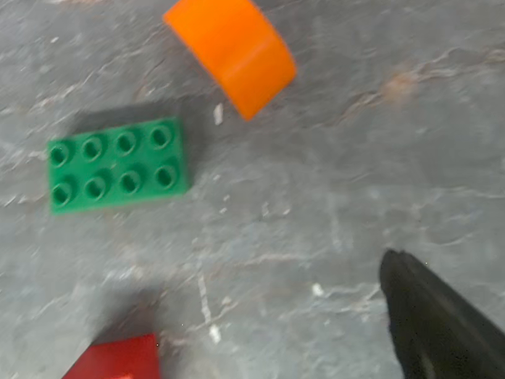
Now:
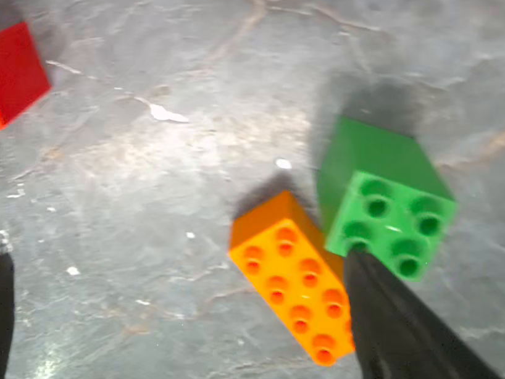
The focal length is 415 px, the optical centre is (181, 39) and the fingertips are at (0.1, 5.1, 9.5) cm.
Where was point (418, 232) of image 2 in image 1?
out of view
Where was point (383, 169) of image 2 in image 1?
out of view
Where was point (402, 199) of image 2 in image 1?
out of view
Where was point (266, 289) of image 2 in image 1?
out of view
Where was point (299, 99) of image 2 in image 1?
out of view
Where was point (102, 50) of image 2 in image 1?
[17, 331]
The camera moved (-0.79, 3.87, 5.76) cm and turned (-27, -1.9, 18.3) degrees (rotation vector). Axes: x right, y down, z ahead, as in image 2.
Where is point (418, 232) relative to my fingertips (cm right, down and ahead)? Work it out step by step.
Match in image 1: out of view, so can't triangulate
Estimated depth: about 13.3 cm
Right of the camera: about 7.6 cm
Down from the camera: about 5.8 cm
Offset = (right, down, depth) - fingertips = (7.6, 5.8, 13.3) - (0.1, 5.1, 9.5) = (7.5, 0.7, 3.8) cm
Between the fingers? no
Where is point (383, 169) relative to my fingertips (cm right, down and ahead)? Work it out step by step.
Match in image 1: out of view, so can't triangulate
Estimated depth: about 14.0 cm
Right of the camera: about 6.8 cm
Down from the camera: about 4.1 cm
Offset = (right, down, depth) - fingertips = (6.8, 4.1, 14.0) - (0.1, 5.1, 9.5) = (6.7, -1.0, 4.5) cm
Between the fingers? no
